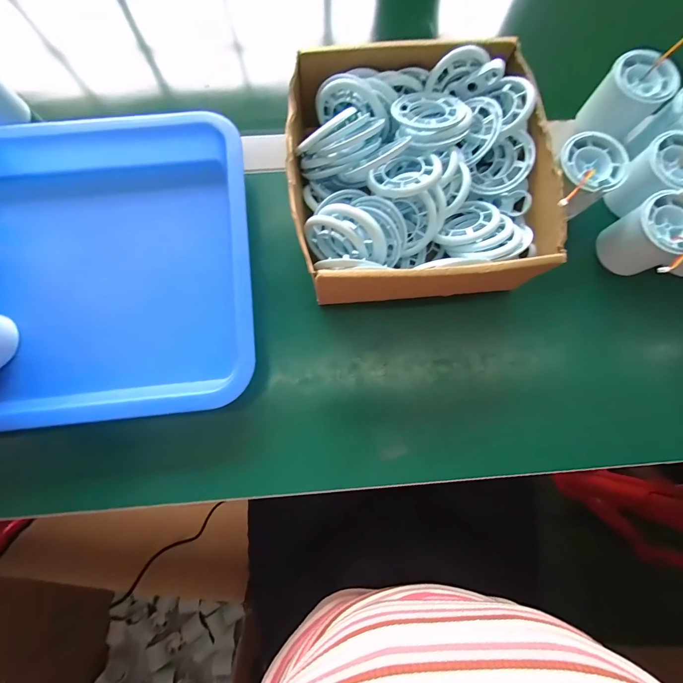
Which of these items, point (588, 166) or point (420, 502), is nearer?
point (588, 166)

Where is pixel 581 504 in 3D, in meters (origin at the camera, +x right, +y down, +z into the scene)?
(0.652, 0.443, 0.888)

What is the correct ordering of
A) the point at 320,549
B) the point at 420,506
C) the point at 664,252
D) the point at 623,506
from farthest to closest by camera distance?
the point at 623,506 > the point at 420,506 > the point at 320,549 > the point at 664,252

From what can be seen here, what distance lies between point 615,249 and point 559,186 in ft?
0.319

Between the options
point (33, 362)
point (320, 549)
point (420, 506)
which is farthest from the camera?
point (420, 506)

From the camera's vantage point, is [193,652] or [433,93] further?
[193,652]

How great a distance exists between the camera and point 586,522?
34.92 inches

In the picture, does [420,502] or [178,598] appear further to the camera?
[178,598]

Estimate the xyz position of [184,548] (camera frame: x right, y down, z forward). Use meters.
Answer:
(-0.393, 0.520, 0.820)

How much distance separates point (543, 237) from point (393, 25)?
956mm

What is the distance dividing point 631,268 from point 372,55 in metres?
0.288

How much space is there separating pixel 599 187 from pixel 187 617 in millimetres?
1186

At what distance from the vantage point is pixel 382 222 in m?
0.252

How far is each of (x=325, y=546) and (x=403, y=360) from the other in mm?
262

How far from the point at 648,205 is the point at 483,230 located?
13.8cm

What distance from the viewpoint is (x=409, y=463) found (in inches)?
11.56

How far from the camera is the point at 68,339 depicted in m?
0.312

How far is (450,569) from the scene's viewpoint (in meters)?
0.421

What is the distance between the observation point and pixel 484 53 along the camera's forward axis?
0.264 m

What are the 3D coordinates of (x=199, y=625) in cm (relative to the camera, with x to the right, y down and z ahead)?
(-36.6, 73.0, 84.2)

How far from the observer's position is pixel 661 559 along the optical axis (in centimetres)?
76.2

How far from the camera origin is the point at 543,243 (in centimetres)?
26.0

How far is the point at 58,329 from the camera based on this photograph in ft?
1.018
